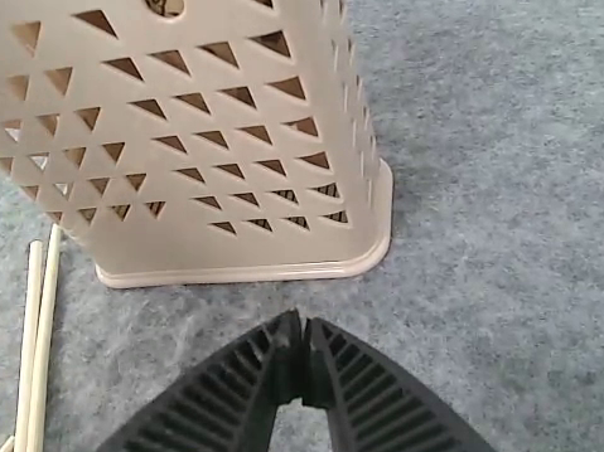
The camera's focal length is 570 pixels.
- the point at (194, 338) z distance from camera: 0.240 m.
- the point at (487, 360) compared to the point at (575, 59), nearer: The point at (487, 360).
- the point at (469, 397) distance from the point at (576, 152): 0.122 m.
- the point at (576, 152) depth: 0.244 m.
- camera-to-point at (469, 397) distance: 0.194 m.
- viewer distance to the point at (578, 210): 0.226 m.
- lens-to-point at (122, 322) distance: 0.256 m.
